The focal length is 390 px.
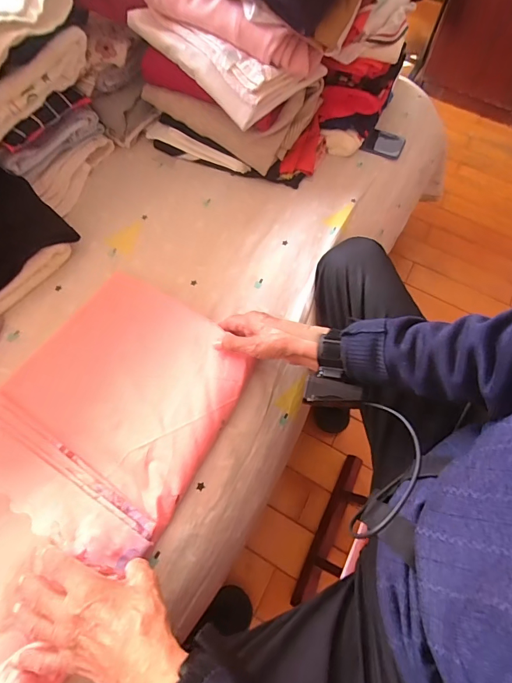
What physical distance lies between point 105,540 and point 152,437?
0.12m

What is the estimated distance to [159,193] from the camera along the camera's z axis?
2.437ft

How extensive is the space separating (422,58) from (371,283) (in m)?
1.60

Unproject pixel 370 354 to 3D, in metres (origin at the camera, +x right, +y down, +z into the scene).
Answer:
(0.129, 0.012, 0.442)

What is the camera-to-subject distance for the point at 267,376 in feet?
1.94

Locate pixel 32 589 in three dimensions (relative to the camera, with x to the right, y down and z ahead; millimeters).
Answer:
(-218, 241, 415)

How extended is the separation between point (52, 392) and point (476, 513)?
51.2 cm

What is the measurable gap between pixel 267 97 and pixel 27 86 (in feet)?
1.23

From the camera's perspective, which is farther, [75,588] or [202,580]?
[202,580]

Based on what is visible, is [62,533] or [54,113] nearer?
[62,533]

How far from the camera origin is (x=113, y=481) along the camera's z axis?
0.51 meters

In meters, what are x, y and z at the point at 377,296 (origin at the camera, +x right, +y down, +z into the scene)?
(0.182, -0.069, 0.578)

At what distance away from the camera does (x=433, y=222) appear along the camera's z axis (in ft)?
4.17

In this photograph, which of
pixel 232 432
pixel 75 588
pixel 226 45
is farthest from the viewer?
pixel 226 45

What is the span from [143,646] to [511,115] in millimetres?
1896

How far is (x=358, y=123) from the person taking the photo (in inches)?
30.22

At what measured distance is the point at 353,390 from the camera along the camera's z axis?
0.47m

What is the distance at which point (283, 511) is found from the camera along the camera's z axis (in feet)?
2.87

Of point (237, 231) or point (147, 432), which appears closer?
point (147, 432)

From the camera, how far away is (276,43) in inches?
23.41

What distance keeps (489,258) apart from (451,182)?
32.7cm

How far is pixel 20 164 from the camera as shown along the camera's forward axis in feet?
2.16

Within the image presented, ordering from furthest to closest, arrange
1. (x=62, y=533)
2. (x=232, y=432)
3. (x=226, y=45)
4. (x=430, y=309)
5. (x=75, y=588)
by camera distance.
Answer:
(x=430, y=309), (x=226, y=45), (x=232, y=432), (x=62, y=533), (x=75, y=588)
